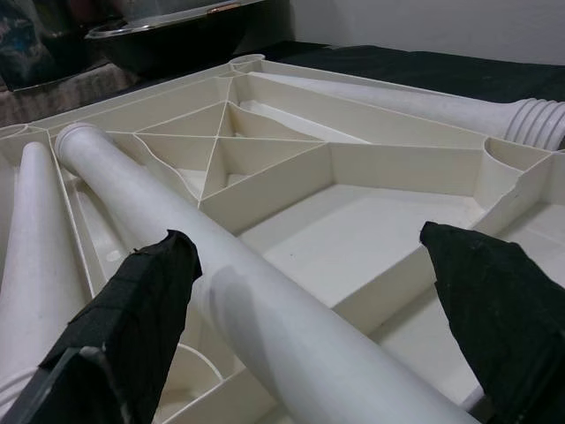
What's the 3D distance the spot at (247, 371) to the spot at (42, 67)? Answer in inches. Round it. 36
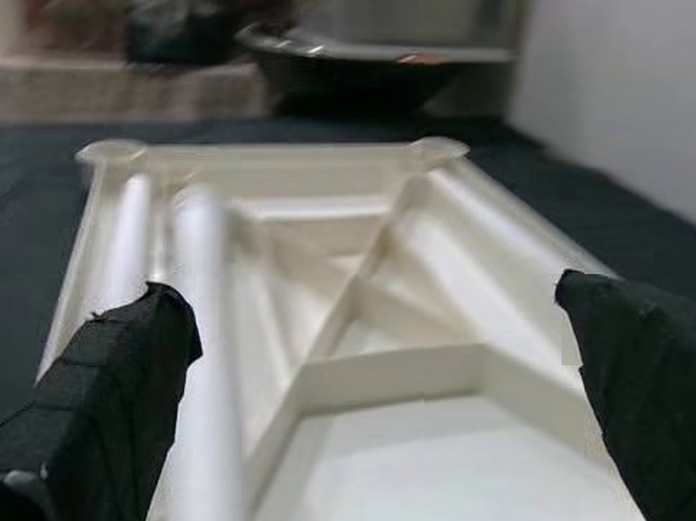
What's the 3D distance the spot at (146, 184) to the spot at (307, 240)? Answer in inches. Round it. 6
